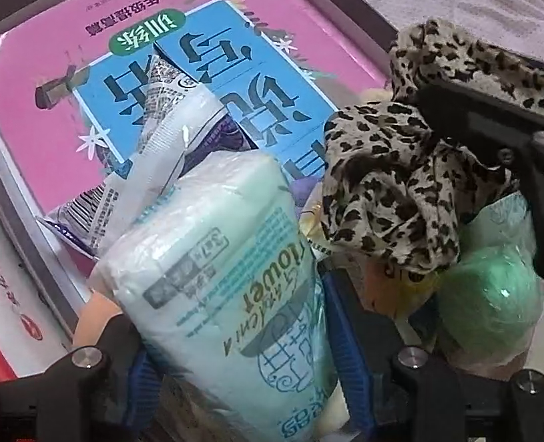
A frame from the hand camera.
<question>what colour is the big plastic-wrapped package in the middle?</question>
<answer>it's a pale minty blue-green.</answer>
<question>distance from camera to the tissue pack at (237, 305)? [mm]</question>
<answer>87mm</answer>
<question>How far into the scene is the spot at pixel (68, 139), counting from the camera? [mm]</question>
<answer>193mm</answer>
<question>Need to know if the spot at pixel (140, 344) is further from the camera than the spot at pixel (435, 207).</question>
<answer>Nope</answer>
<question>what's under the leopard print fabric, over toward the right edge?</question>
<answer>a rounded, shiny green thing is below it.</answer>
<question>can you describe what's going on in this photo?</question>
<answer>it's a close-up of a cluttered pile of things, with a plastic-wrapped package with printed writing on it in the middle and black gripper parts around the edges. there's also some animal-print fabric, a shiny wrapper and a rounded object off to the right. a colourful printed panel with flowers fills the background.</answer>
